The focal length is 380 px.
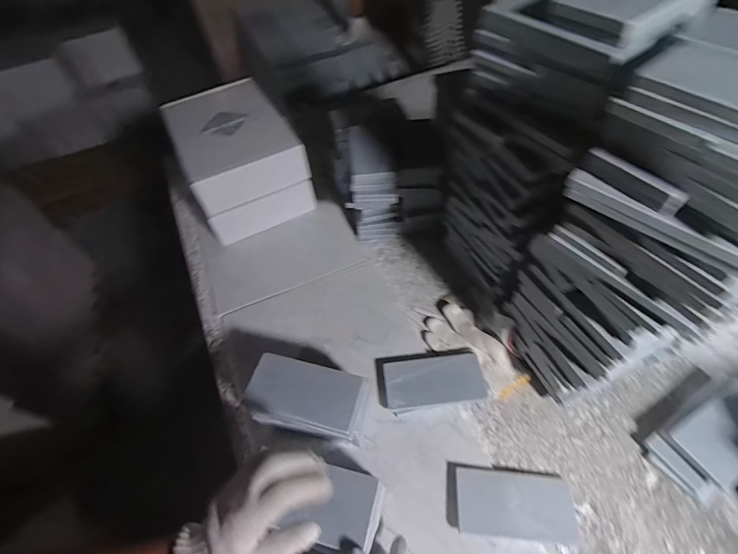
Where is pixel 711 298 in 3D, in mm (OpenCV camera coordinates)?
(282, 18, 314)

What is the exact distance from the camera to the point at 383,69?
1814mm

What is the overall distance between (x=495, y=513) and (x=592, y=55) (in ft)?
1.733

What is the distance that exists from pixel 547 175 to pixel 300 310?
472 mm

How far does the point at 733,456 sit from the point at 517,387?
0.882ft

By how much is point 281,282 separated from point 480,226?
468mm

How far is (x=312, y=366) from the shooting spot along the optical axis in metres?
0.517

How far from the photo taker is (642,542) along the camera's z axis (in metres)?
0.479

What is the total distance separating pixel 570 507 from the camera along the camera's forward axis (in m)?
0.504

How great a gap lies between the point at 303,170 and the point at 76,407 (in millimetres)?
1375

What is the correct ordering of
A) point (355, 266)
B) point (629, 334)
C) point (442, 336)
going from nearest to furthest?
1. point (629, 334)
2. point (442, 336)
3. point (355, 266)

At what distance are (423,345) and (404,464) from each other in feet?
0.639

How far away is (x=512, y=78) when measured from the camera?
1.351 ft

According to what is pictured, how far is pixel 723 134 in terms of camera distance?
262 mm

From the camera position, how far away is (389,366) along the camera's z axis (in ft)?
2.000

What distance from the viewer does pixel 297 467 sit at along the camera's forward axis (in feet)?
1.152

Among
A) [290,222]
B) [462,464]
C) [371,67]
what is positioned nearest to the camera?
[462,464]

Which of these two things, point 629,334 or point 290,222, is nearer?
point 629,334

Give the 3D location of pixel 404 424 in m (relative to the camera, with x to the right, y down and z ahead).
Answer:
(0.052, 0.220, 0.568)

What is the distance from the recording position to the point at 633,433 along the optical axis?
0.554 meters

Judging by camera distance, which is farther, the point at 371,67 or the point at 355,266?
the point at 371,67

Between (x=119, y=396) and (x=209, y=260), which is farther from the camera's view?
(x=119, y=396)

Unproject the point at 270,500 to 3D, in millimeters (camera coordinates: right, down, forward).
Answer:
(-86, 196, 333)
